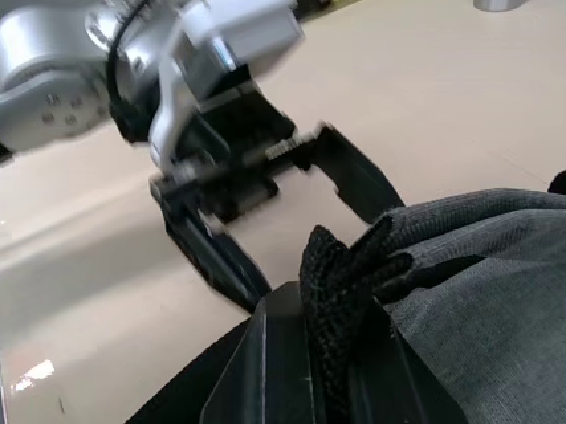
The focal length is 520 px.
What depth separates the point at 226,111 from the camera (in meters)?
0.22

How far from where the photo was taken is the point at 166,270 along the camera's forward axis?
13.06 inches

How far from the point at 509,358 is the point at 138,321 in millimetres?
231

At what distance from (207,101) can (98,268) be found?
17.9 centimetres

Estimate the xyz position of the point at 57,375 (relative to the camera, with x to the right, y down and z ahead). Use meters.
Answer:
(-0.124, 0.090, 0.275)

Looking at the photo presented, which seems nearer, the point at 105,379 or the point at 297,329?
the point at 297,329

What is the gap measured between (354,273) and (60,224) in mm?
361

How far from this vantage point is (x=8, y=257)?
0.36 meters

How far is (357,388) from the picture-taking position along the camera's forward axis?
6.3cm

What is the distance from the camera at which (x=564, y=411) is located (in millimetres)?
114

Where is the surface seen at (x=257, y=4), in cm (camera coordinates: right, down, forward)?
(-0.9, -7.1, 18.5)

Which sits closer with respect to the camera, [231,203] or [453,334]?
[453,334]

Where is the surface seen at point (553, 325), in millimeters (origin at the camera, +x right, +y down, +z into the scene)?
(62, 26, 119)

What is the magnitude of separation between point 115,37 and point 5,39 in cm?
5.8

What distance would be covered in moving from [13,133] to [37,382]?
0.13 metres

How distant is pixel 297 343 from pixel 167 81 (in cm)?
17.2

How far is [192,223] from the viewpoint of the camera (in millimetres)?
220

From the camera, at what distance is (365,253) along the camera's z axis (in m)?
0.08

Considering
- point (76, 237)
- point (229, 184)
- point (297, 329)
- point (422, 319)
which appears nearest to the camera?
point (297, 329)

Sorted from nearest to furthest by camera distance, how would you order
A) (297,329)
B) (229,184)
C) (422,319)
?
1. (297,329)
2. (422,319)
3. (229,184)

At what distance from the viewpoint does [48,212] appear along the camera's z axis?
15.86 inches

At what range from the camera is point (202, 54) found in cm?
18.8
